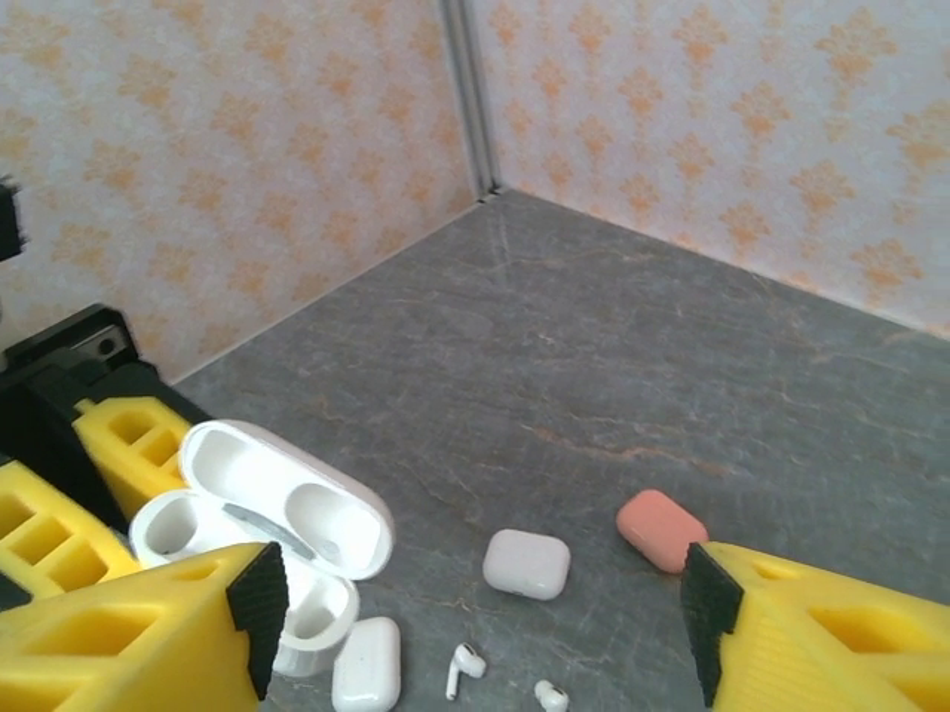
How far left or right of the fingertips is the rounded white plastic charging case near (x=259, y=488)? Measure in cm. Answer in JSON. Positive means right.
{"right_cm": -5.6}
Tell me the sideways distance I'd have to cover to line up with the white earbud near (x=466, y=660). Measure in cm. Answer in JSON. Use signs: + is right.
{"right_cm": -1.0}
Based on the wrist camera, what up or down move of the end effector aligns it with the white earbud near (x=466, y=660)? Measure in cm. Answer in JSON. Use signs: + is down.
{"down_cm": 27.0}
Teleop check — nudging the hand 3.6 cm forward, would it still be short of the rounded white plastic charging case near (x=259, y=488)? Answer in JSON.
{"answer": true}
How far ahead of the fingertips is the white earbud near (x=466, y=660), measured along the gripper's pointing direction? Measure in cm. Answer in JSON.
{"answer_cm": 17.8}
